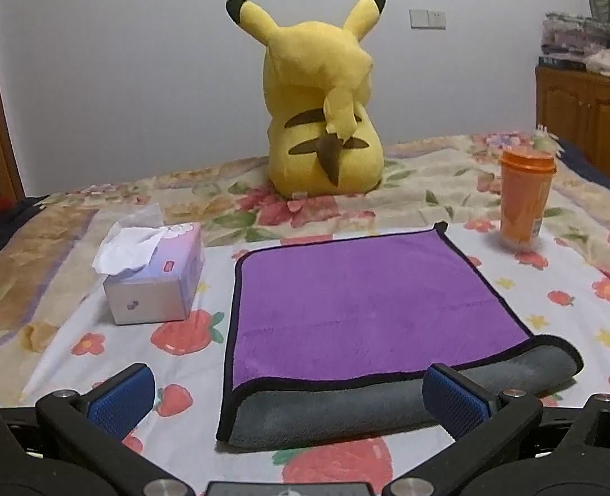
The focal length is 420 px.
The picture puts point (467, 120) at a depth of 1799 mm.
The picture puts point (78, 251) at a depth of 650 mm.
The picture puts point (56, 206) at a depth of 843 mm.
The picture puts point (558, 129) at a depth of 1649 mm.
The picture puts point (129, 412) at a depth of 114 mm.
The picture puts point (94, 426) at a depth of 75 mm.
The picture puts point (606, 278) at a depth of 438 mm.
